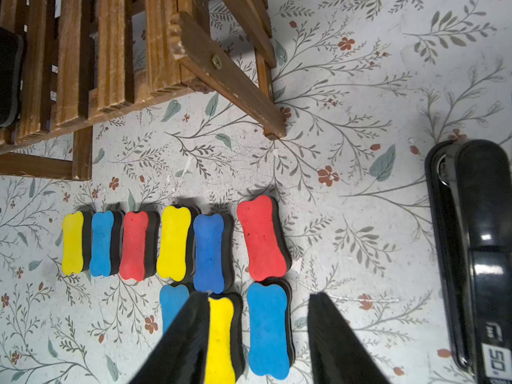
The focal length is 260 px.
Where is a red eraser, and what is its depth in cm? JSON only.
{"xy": [258, 213], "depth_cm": 25.7}
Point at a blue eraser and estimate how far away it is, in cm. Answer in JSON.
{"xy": [268, 299], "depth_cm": 24.2}
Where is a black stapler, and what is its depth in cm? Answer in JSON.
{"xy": [467, 168], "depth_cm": 16.7}
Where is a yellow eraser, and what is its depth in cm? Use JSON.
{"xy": [176, 239], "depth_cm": 28.7}
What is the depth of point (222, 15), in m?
0.34
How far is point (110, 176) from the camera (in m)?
0.37
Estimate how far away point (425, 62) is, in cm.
24.4
